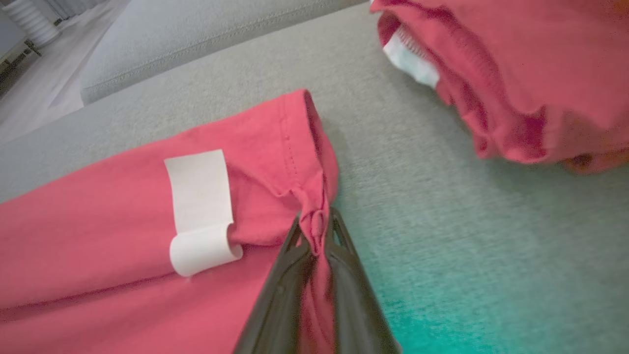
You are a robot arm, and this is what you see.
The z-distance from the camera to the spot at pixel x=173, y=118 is 18 cm.
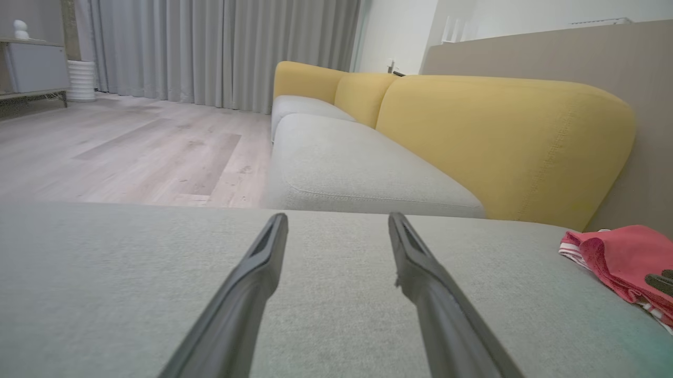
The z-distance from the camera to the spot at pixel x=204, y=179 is 126 cm.
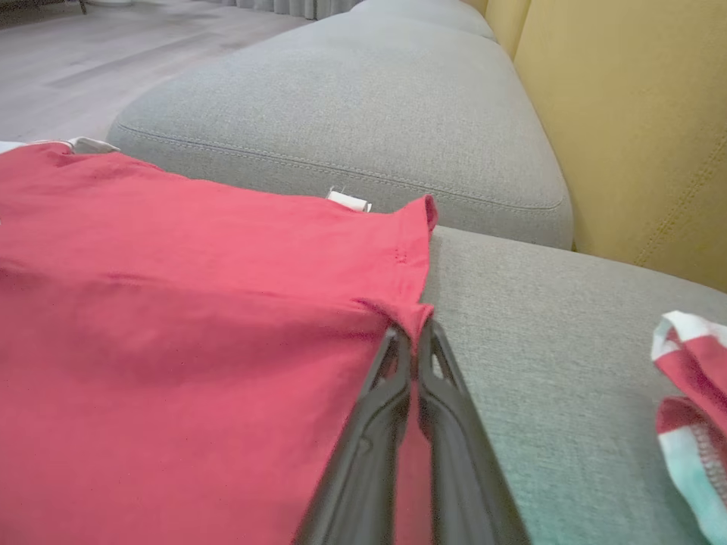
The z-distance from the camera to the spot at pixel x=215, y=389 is 13 cm.
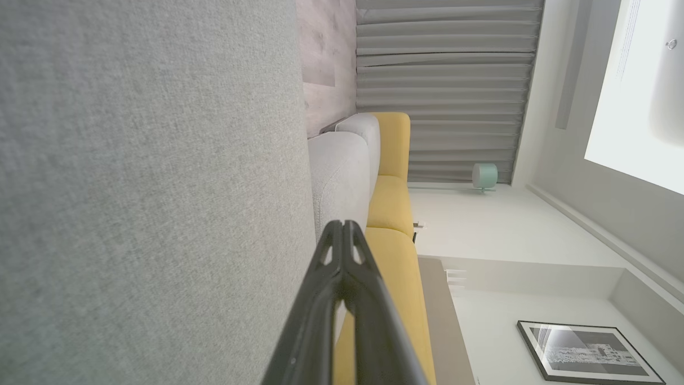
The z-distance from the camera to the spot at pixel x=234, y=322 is 20 cm.
